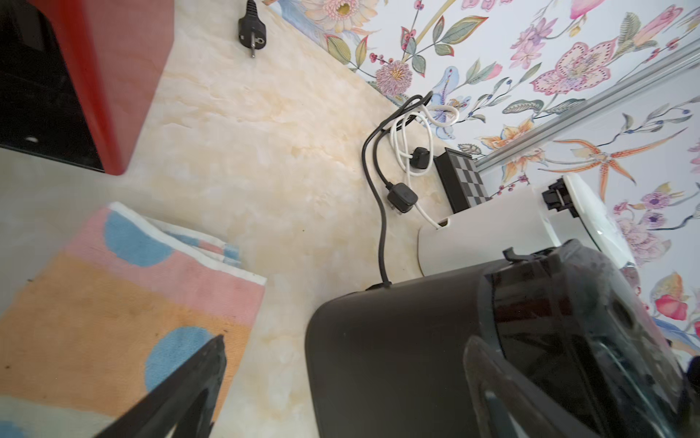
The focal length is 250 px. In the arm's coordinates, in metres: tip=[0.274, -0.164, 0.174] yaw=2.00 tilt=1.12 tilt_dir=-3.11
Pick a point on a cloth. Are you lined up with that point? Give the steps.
Cloth: pixel (144, 288)
Going straight down, the gripper lands at: (241, 356)
Error right in the image ~ -0.071 m
Error up in the image ~ 0.036 m
Image right, in the arm's axes = (cos(yaw), sin(yaw)) = (cos(2.00), sin(2.00)) = (-0.416, 0.909)
Image up, in the arm's axes = (-sin(yaw), cos(yaw)) = (-0.909, -0.416)
Move = error right * image right + error up * image up = -0.071 * (-0.416, 0.909) + 0.036 * (-0.909, -0.416) = (-0.003, -0.080) m
New position = tip + move = (0.274, -0.164) + (-0.003, -0.080) = (0.271, -0.244) m
Length of the move = sqrt((-0.003)**2 + (-0.080)**2) = 0.080 m
Lined up (within 0.02 m)? 0.080 >= 0.02, so no
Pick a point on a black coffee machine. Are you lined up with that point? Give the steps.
Black coffee machine: pixel (407, 368)
Going straight down, the gripper lands at: (241, 356)
Error right in the image ~ 0.082 m
Error up in the image ~ -0.008 m
Image right, in the arm's axes = (cos(yaw), sin(yaw)) = (cos(2.00), sin(2.00)) = (-0.416, 0.909)
Image up, in the arm's axes = (-sin(yaw), cos(yaw)) = (-0.909, -0.416)
Move = error right * image right + error up * image up = 0.082 * (-0.416, 0.909) + (-0.008) * (-0.909, -0.416) = (-0.027, 0.078) m
New position = tip + move = (0.274, -0.164) + (-0.027, 0.078) = (0.247, -0.086) m
Length of the move = sqrt((-0.027)**2 + 0.078**2) = 0.083 m
Lined up (within 0.02 m)? 0.083 >= 0.02, so no
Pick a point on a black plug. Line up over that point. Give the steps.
Black plug: pixel (251, 28)
Going straight down, the gripper lands at: (241, 356)
Error right in the image ~ -0.060 m, ignoring height (the point only appears right of the landing spot because of the viewpoint)
Error up in the image ~ 0.357 m
Image right, in the arm's axes = (cos(yaw), sin(yaw)) = (cos(2.00), sin(2.00)) = (-0.416, 0.909)
Image up, in the arm's axes = (-sin(yaw), cos(yaw)) = (-0.909, -0.416)
Move = error right * image right + error up * image up = -0.060 * (-0.416, 0.909) + 0.357 * (-0.909, -0.416) = (-0.300, -0.203) m
New position = tip + move = (0.274, -0.164) + (-0.300, -0.203) = (-0.026, -0.367) m
Length of the move = sqrt((-0.300)**2 + (-0.203)**2) = 0.362 m
Lined up before moving (within 0.02 m)? 0.362 >= 0.02, so no
